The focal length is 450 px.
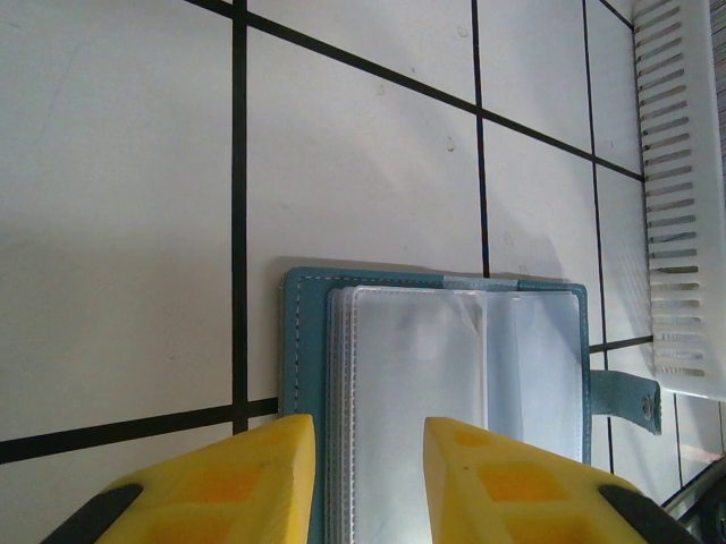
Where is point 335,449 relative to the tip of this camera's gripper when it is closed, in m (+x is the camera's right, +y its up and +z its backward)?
(-0.008, -0.010, -0.020)

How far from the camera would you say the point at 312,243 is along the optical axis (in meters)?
0.124

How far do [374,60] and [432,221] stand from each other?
55 millimetres

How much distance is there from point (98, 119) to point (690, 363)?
29.8 cm

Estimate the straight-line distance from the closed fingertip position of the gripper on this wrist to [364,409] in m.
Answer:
0.024

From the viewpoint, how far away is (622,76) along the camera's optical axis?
270mm

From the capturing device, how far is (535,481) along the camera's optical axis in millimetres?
70

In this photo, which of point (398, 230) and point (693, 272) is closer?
point (398, 230)

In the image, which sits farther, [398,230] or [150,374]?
[398,230]

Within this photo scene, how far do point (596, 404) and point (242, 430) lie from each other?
0.172 m

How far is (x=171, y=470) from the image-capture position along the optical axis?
2.69 inches

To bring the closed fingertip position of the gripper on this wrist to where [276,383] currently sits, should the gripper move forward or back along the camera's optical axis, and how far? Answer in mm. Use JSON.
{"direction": "forward", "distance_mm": 20}

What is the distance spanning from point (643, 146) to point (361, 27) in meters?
0.223

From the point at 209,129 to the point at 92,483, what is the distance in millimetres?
80

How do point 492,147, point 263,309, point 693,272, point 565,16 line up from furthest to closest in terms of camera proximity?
point 693,272
point 565,16
point 492,147
point 263,309

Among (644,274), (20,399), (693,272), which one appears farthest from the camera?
(644,274)

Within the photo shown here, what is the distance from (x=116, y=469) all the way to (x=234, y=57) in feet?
0.325

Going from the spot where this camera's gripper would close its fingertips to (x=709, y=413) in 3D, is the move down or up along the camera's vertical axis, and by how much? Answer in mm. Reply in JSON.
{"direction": "down", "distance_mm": 70}

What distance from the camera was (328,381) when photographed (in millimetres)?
116

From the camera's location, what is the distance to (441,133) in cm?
16.1

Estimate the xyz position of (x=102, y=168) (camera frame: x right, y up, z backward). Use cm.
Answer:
(-5.4, 2.2, -9.3)

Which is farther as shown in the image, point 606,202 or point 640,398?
point 606,202

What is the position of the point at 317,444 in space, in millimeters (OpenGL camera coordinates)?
(-11, -43, -113)

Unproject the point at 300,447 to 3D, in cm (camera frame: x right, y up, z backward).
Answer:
(-1.0, -2.9, -7.6)

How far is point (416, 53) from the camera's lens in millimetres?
155

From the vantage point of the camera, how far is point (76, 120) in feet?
0.295

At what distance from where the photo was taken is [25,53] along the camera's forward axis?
0.085 m
